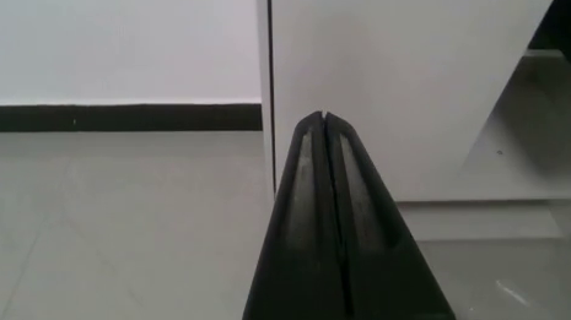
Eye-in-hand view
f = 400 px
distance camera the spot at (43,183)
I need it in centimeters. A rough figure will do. Estimated at 63 centimeters.
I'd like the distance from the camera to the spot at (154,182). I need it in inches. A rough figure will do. The camera is 25 inches from the spot at (154,182).
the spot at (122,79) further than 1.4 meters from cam No
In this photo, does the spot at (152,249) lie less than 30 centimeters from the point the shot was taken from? No
